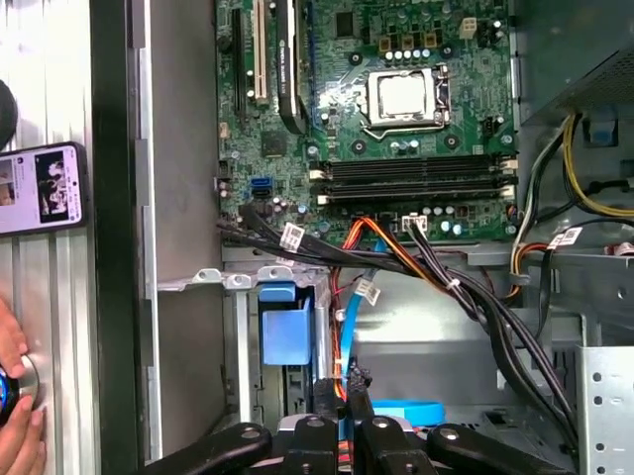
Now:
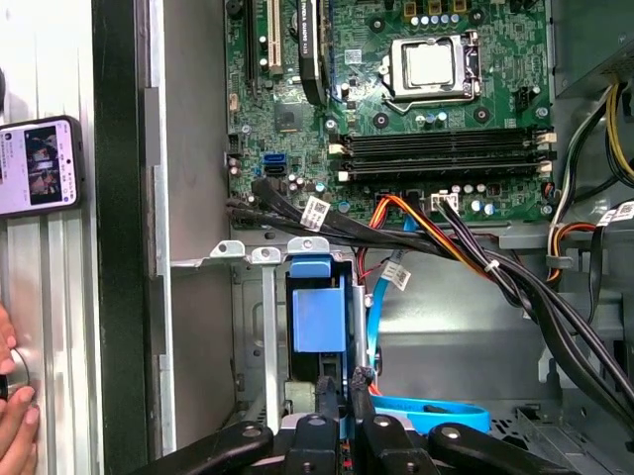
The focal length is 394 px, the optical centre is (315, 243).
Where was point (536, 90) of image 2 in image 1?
[500, 120]
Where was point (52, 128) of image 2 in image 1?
[60, 153]
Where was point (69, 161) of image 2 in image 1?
[75, 183]
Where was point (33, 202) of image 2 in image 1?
[42, 220]
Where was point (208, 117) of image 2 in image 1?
[199, 147]
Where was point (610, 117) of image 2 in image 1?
[566, 146]
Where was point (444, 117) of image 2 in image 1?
[416, 144]
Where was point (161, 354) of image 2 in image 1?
[150, 366]
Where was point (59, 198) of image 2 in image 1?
[66, 217]
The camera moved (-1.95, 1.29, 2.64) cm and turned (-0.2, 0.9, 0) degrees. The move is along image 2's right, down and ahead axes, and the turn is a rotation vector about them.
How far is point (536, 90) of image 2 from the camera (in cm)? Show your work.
In image 1: (500, 120)
Lens distortion: small
Corrected for the turn = (500, 120) rotated by (0.2, -0.9, 0) degrees = (493, 119)
Disparity in x = 493 - 536 = -43 px
Pixels from centre = 493 - 315 = 178 px
Depth = (focal length * move right - pixels from centre * move ahead) / disparity = (394 * (-1.95) - 178 * 2.64) / (-43) = (-768.3 - 469.92) / (-43) = -1238.22 / (-43) = 28.8 cm
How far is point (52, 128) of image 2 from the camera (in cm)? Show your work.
In image 1: (60, 153)
Lens distortion: small
Corrected for the turn = (60, 153) rotated by (0.2, -0.9, 0) degrees = (51, 151)
Disparity in y = 151 - 128 = 23 px
Pixels from centre = 151 - 243 = -92 px
Depth = (focal length * move down - pixels from centre * move ahead) / disparity = (394 * 1.29 - (-92) * 2.64) / 23 = (508.26 - (-242.88)) / 23 = 751.14 / 23 = 32.7 cm
